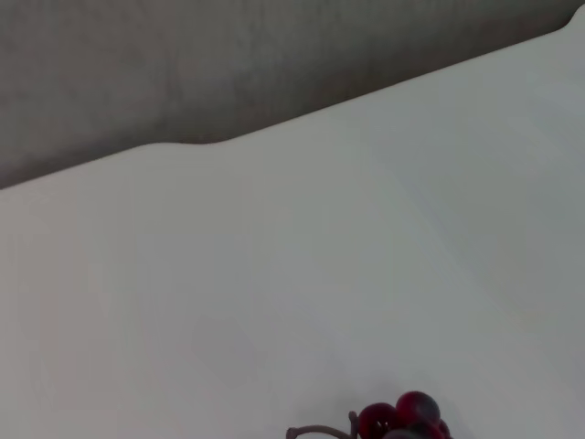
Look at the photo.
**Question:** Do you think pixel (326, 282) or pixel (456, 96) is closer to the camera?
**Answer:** pixel (326, 282)

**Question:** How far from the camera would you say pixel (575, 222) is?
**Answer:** 38 cm

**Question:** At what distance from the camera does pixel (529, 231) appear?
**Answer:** 38 cm

